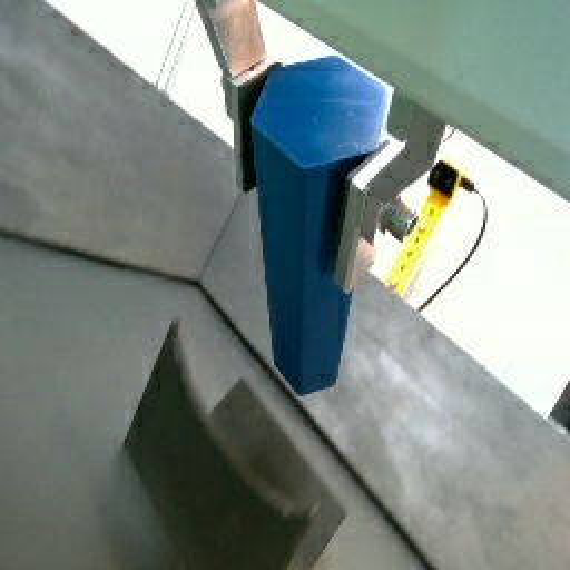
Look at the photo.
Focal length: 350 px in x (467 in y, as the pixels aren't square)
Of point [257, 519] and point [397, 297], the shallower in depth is point [257, 519].
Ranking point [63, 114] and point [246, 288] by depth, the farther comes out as point [246, 288].
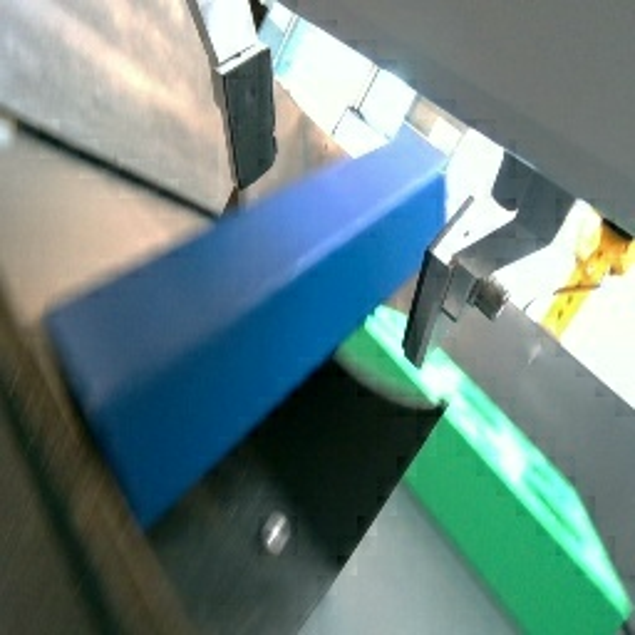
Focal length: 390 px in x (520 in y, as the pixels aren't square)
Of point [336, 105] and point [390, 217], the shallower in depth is point [390, 217].
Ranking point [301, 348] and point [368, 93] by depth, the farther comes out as point [368, 93].
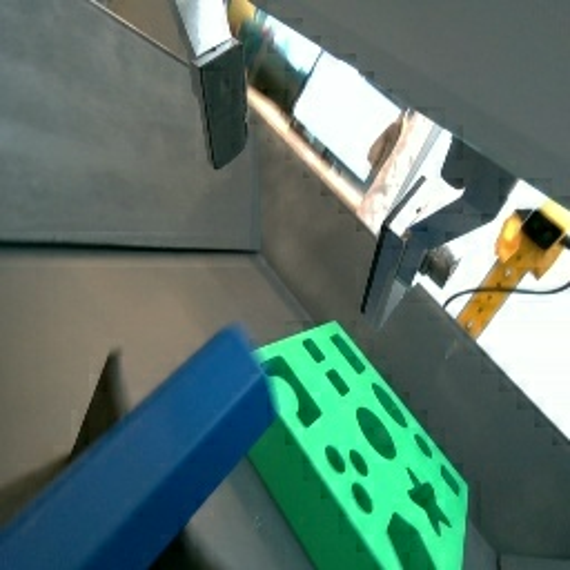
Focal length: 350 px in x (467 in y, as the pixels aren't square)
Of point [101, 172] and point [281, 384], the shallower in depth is point [281, 384].
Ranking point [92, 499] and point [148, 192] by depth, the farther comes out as point [148, 192].
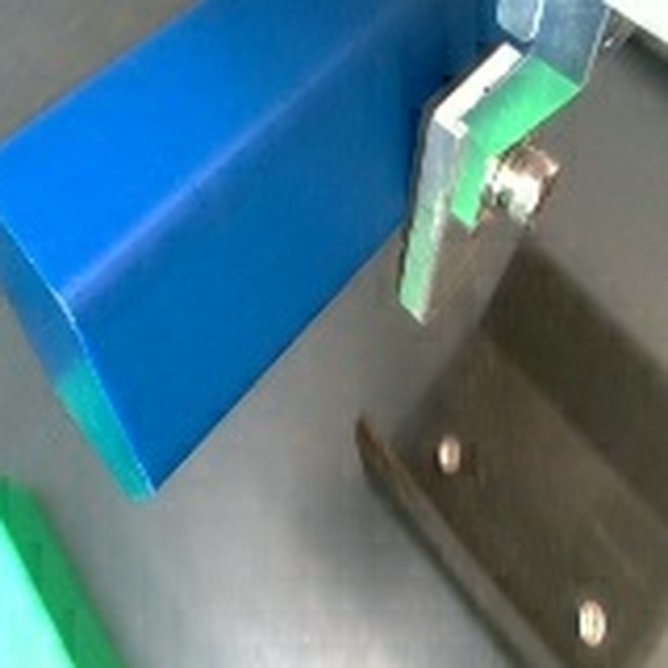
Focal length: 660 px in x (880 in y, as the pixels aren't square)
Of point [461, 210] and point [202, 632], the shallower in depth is point [461, 210].
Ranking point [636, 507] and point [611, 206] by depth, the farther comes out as point [611, 206].
